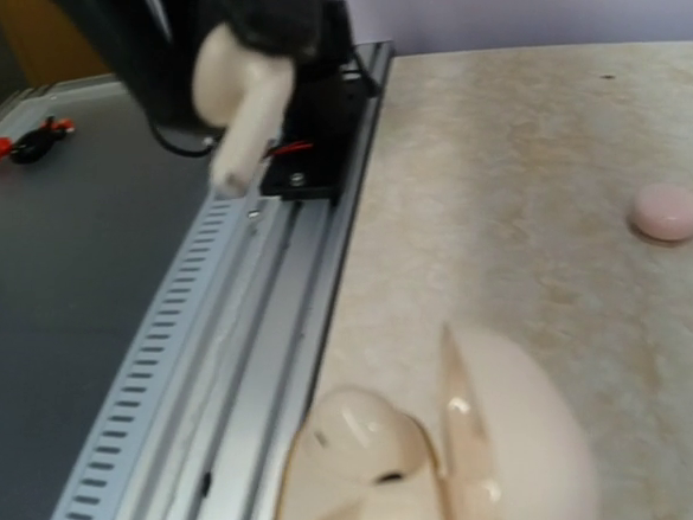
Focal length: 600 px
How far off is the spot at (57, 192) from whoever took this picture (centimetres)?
About 56.9 centimetres.
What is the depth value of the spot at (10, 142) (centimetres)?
About 65.9 centimetres.
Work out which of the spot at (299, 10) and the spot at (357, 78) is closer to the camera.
The spot at (299, 10).
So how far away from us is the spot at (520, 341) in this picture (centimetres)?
About 33.5 centimetres.
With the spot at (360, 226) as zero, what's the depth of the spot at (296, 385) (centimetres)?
About -10.1 centimetres.
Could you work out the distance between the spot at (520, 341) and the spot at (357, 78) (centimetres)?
About 36.5 centimetres.
